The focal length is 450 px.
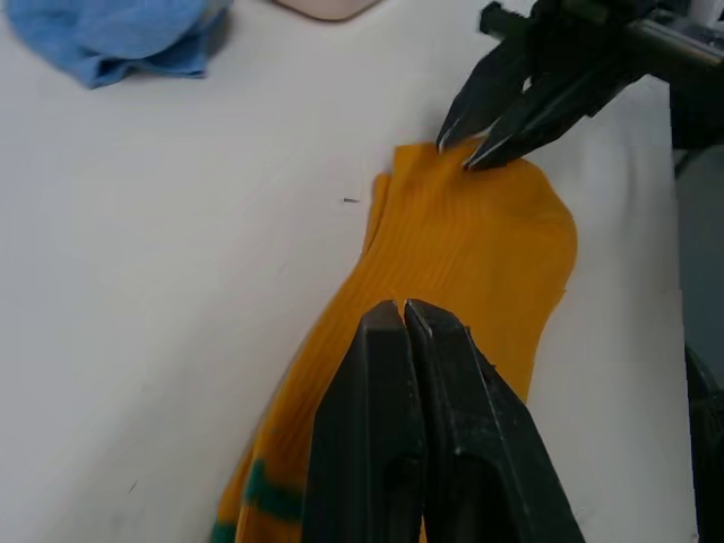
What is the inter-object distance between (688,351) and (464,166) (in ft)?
0.422

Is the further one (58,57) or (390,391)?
(58,57)

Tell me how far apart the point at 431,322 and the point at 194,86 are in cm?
23.2

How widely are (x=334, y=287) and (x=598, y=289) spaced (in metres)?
0.123

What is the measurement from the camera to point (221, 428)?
14.3 centimetres

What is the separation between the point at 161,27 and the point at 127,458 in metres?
0.218

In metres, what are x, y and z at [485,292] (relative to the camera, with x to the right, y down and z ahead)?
(0.048, 0.010, 0.176)

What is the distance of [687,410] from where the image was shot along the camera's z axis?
17.6 centimetres

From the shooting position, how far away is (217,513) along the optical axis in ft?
0.421

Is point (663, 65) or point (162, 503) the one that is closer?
point (162, 503)

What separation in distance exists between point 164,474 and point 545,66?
0.205 metres

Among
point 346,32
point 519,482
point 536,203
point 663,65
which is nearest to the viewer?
point 519,482

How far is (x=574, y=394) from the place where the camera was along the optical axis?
17.2 cm

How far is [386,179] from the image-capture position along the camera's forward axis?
21.8 centimetres

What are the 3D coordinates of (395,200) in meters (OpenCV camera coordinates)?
(0.015, -0.031, 0.206)

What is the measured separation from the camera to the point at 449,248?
7.31 inches

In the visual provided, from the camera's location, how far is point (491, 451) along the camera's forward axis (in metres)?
0.058

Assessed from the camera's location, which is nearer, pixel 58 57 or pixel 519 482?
pixel 519 482

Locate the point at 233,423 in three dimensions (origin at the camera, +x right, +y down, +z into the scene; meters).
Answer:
(-0.042, 0.050, 0.144)

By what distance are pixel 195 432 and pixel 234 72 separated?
8.29 inches

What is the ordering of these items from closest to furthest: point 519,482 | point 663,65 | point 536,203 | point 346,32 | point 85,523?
point 519,482 → point 85,523 → point 663,65 → point 536,203 → point 346,32

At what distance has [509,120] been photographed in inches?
7.29

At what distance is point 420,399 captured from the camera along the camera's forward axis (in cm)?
6.5
